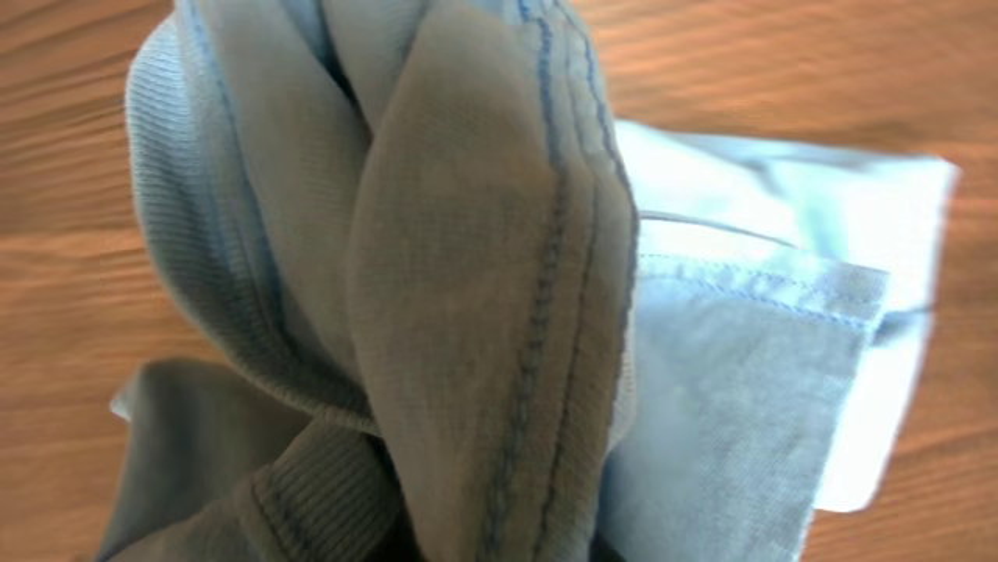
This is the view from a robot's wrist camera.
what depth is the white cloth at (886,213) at Approx. 22.3 cm
